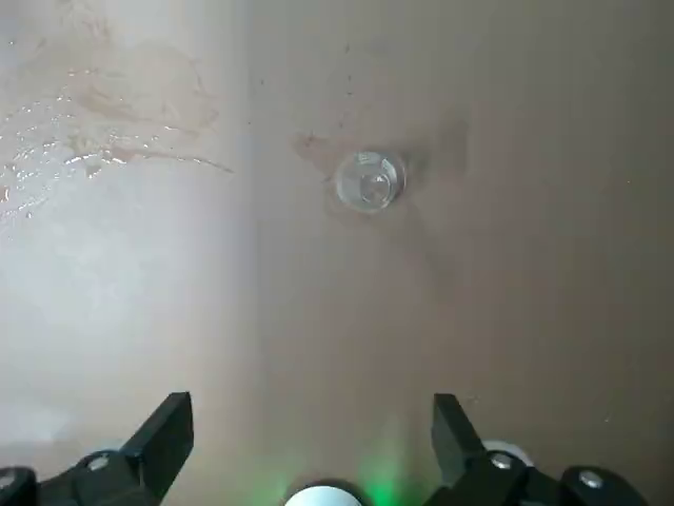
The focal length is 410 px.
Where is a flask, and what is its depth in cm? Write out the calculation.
Position in the image: (369, 181)
Endpoints: (334, 182), (405, 182)
Apparent span = 405 - 334 = 71 px
Real span ≈ 10.0 cm
Depth = focal length · real span / apparent span = 410 · 10.0 / 71 = 57.7 cm
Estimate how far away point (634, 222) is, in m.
0.581
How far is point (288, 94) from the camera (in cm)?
54.9
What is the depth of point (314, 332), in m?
0.622
